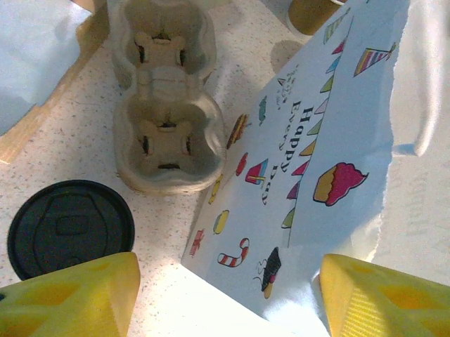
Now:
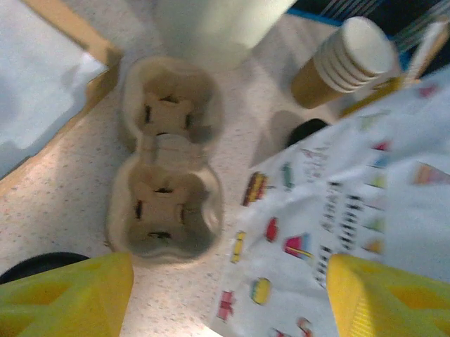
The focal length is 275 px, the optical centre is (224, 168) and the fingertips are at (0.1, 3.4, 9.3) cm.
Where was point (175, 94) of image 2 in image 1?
[166, 30]
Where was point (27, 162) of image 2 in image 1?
[36, 111]
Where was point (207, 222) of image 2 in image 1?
[210, 147]
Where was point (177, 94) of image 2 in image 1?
[168, 30]
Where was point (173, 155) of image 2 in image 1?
[168, 86]
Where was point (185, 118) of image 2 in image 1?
[180, 54]
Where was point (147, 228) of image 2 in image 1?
[156, 162]
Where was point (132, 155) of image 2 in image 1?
[128, 90]
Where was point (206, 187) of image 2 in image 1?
[206, 115]
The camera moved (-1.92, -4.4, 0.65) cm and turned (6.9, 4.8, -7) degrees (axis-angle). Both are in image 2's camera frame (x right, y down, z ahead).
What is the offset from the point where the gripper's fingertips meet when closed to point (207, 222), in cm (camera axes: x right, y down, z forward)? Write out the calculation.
Match in image 1: (210, 147)
Lens distortion: small
Without the rotation = (210, 147) rotated by (-6.9, -4.8, 7) degrees = (187, 177)
Parallax in y = 177 − 222 = -45 px
Pixels from centre = 177 − 168 = 9 px
Depth = (focal length × move down − pixels from centre × move ahead) ÷ parallax = (275 × (-4.4) − 9 × 0.65) ÷ (-45) = (-1210 − 5.85) ÷ (-45) = -1215.85 ÷ (-45) = 27.0 cm
Right of the camera = (x − centre x) × depth ÷ focal length = (207 − 224) × 27.0 ÷ 275 = -1.7 cm
Down from the camera = (y − centre y) × depth ÷ focal length = (222 − 168) × 27.0 ÷ 275 = 5.3 cm
From the fingertips = (right, down, depth) − fingertips = (-1.7, 5.3, 27.0) − (0.1, 3.4, 9.3) = (-1.8, 1.9, 17.7) cm
Would the fingertips close on that exact spot? no
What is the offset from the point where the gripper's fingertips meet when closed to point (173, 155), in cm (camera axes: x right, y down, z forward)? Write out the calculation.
Match in image 1: (168, 86)
Lens distortion: small
Without the rotation = (168, 86) rotated by (-6.9, -4.8, 7) degrees = (154, 112)
Parallax in y = 112 − 155 = -43 px
Pixels from centre = 112 − 168 = -56 px
Depth = (focal length × move down − pixels from centre × move ahead) ÷ parallax = (275 × (-4.4) − (-56) × 0.65) ÷ (-43) = (-1210 − (-36.4)) ÷ (-43) = -1173.6 ÷ (-43) = 27.3 cm
Right of the camera = (x − centre x) × depth ÷ focal length = (173 − 224) × 27.3 ÷ 275 = -5.1 cm
Down from the camera = (y − centre y) × depth ÷ focal length = (155 − 168) × 27.3 ÷ 275 = -1.3 cm
From the fingertips = (right, down, depth) − fingertips = (-5.1, -1.3, 27.3) − (0.1, 3.4, 9.3) = (-5.2, -4.7, 18.0) cm
Would the fingertips close on that exact spot? no
